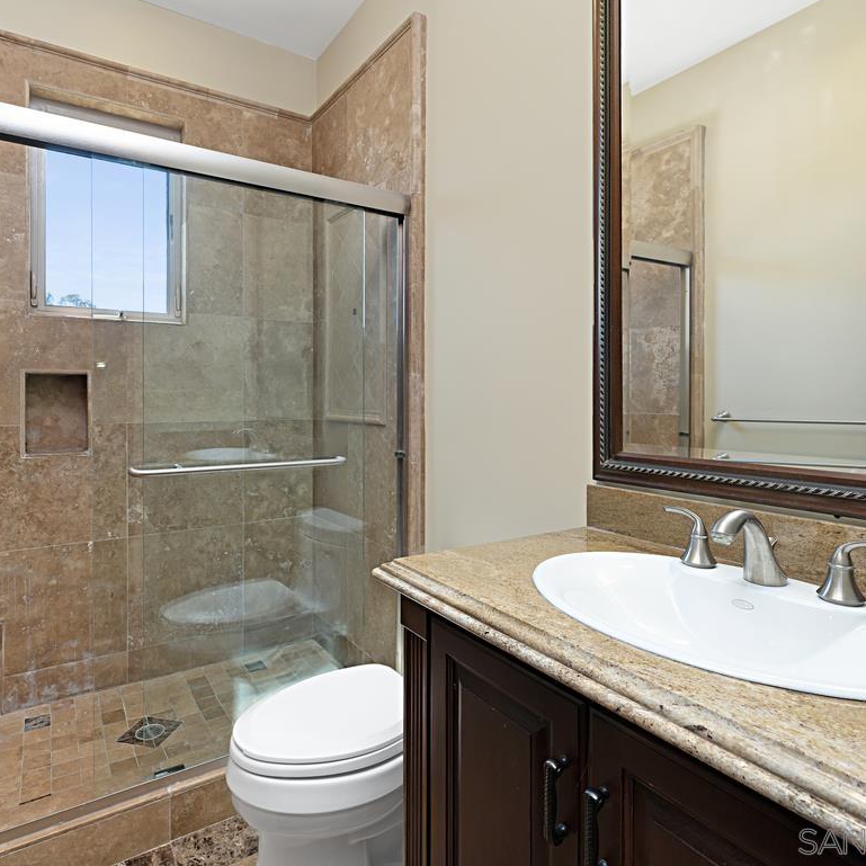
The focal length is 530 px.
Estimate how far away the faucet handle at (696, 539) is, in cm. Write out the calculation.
Edges: (681, 506), (702, 569)
Actual size ≈ 11.6 cm
Size in pixels = sqrt((702 - 681)^2 + (569 - 506)^2) = 66 px
Depth = focal length * actual size / size in pixels = 530 * 11.6 / 66 = 93.2 cm
